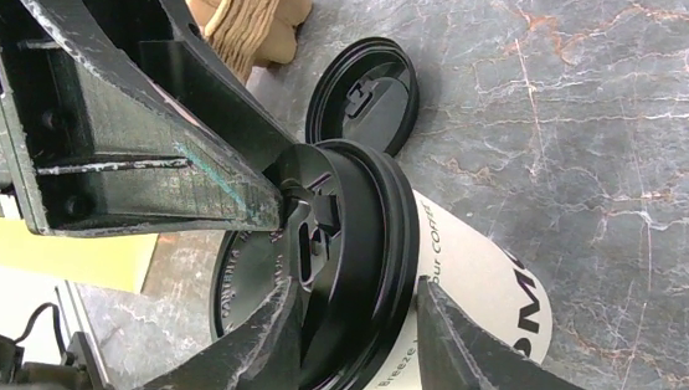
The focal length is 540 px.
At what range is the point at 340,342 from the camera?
140mm

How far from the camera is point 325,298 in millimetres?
138

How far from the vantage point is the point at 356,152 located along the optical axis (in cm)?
16.7

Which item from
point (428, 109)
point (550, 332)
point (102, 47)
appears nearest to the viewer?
point (102, 47)

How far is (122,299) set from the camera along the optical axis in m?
0.62

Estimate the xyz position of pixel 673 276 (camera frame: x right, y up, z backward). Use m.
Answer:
(0.120, -0.030, -0.188)

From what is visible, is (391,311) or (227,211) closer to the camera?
(391,311)

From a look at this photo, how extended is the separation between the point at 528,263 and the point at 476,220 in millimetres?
39

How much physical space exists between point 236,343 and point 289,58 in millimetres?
407

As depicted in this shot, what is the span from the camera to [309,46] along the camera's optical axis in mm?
463

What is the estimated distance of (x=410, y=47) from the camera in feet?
1.17

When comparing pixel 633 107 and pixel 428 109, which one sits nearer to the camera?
pixel 633 107

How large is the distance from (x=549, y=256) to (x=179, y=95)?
0.552 ft

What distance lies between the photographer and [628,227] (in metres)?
0.21

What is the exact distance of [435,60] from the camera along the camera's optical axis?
1.090 feet

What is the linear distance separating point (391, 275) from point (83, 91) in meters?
0.12

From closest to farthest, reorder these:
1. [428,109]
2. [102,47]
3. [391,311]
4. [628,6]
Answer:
[391,311] → [102,47] → [628,6] → [428,109]

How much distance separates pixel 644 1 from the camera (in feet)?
0.77

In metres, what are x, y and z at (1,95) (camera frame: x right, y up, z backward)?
(-0.108, 0.031, -0.175)

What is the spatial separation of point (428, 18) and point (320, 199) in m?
0.23

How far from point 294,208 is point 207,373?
0.314 feet

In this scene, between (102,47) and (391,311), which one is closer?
(391,311)

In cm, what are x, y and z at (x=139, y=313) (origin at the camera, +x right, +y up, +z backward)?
(-21.3, -12.4, -56.1)
